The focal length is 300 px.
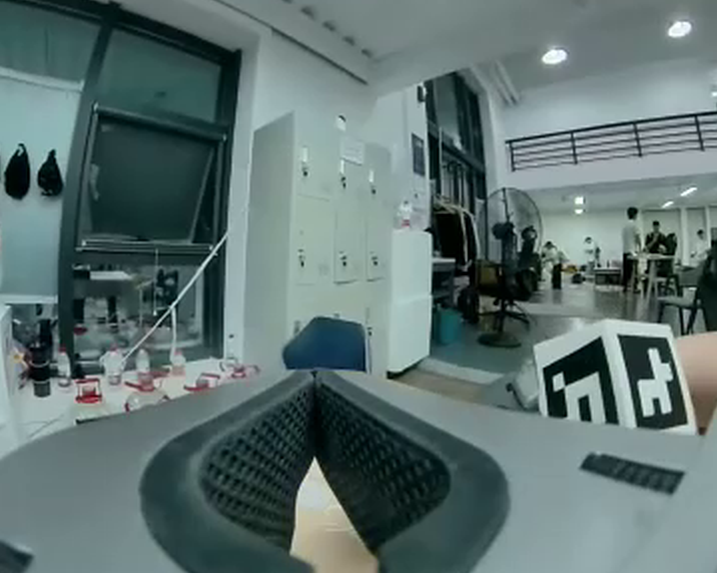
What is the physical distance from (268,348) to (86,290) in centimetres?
125.3

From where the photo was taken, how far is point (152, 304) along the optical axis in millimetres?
1901

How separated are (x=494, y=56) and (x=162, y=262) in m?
3.26

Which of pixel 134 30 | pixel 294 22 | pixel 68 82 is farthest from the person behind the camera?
pixel 294 22

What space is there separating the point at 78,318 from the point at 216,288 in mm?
1013

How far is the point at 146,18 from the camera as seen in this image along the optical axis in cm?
133.2

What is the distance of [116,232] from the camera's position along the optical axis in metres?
1.71

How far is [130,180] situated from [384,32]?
8.721 feet

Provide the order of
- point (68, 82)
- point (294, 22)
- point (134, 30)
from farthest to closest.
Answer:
1. point (294, 22)
2. point (134, 30)
3. point (68, 82)

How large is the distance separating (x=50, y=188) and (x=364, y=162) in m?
2.08

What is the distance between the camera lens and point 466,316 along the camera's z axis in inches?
166.69

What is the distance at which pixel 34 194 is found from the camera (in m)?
1.14

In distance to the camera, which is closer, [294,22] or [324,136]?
[324,136]

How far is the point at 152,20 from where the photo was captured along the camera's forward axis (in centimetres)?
136.9

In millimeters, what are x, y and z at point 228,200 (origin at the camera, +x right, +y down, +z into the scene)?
(-968, -625, 2054)

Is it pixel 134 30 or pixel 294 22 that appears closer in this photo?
pixel 134 30

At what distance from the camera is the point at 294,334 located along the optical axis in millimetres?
1682

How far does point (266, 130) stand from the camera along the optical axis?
1695mm

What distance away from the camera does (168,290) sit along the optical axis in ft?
6.49

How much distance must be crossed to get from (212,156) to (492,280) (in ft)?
12.52

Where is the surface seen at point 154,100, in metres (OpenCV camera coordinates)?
(-1.487, -1.325, 1.632)

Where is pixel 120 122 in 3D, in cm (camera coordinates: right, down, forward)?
(-161.5, -106.6, 147.4)

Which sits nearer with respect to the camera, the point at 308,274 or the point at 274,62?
the point at 308,274
